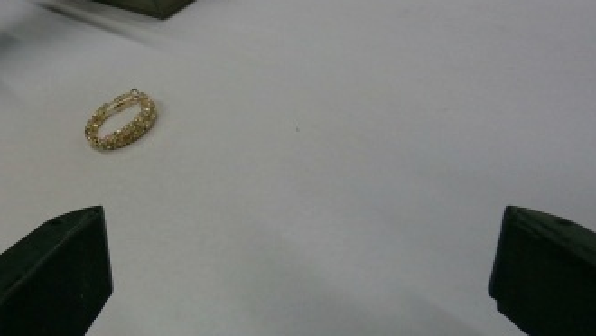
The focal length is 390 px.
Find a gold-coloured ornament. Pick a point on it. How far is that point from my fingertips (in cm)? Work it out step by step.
Where the fingertips would meet: at (294, 214), depth ~ 11.2 cm
Gold-coloured ornament: at (134, 96), depth ~ 24.8 cm
Forward = object depth - fingertip depth = 24.8 - 11.2 = 13.6 cm
Right of the fingertips ~ -9.0 cm
Down from the fingertips ~ -6.6 cm
Distance = sqrt(forward**2 + right**2 + down**2) = sqrt(13.6**2 + (-9.0)**2 + (-6.6)**2) = 17.6 cm
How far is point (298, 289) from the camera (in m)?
0.140
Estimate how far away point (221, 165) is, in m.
0.193
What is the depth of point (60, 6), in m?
0.428
